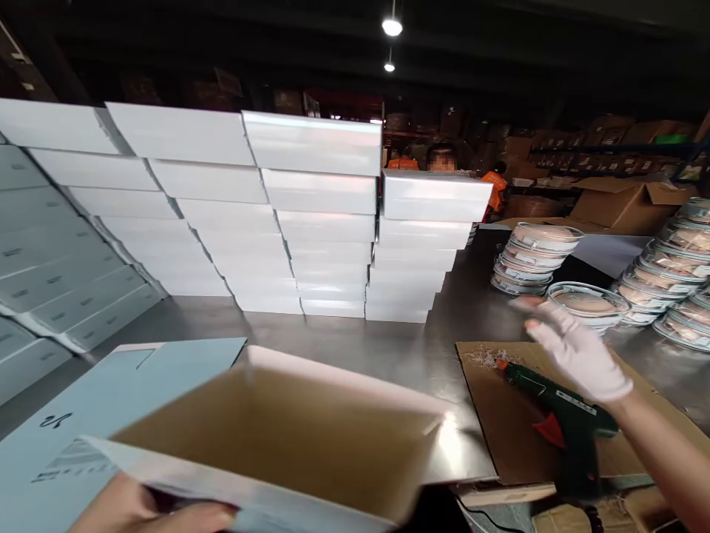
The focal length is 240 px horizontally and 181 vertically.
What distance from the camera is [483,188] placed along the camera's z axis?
27.0 centimetres

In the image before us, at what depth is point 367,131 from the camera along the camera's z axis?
26.0 centimetres

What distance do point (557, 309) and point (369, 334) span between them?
1.378ft

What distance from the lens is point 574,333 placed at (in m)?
0.196

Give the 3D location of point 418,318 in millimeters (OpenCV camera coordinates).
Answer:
(145, 155, 509)

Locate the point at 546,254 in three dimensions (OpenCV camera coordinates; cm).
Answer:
(48.9, -4.4, 50.6)

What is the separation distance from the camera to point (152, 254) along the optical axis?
1.997 ft

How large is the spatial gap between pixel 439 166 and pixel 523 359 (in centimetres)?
128.7

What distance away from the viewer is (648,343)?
43.6 cm

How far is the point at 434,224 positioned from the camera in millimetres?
319

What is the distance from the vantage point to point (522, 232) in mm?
515

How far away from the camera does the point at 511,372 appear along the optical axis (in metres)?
0.342

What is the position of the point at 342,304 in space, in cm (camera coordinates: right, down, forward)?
(-2.2, 11.3, 54.7)

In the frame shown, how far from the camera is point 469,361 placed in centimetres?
39.6

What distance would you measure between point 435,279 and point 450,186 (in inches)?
8.48
